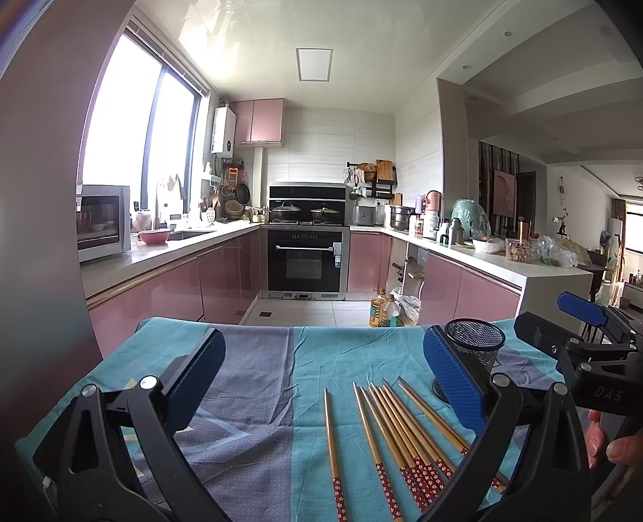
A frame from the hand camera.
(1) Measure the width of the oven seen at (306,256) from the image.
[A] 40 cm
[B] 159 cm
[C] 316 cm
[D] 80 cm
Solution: [D]
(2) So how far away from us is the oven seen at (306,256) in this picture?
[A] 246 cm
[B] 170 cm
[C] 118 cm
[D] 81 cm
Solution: [A]
